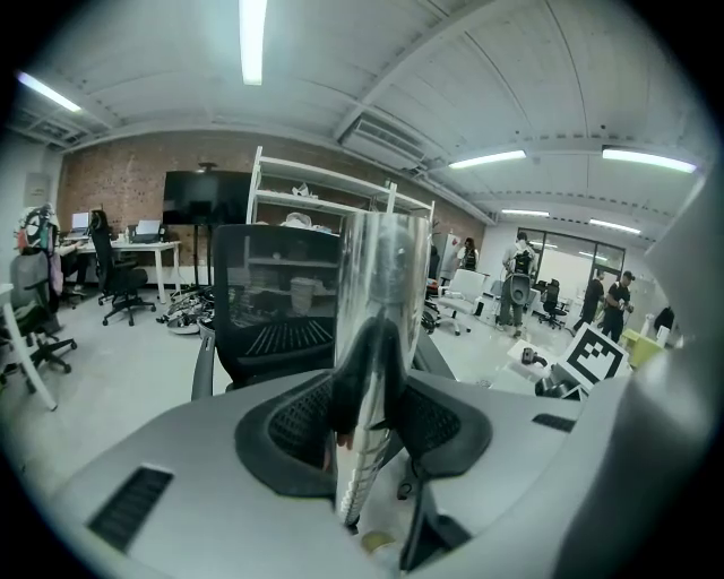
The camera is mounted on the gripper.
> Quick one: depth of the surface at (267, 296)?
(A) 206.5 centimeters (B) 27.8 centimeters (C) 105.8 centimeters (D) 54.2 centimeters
D
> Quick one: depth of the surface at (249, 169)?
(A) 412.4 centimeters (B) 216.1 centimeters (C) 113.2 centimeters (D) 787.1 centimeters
B
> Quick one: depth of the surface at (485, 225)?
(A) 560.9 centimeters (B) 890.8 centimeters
A
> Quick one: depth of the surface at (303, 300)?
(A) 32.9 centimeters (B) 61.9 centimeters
B
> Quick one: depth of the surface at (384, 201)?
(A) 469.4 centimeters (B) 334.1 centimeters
B
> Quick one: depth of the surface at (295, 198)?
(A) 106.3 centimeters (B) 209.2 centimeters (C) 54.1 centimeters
B
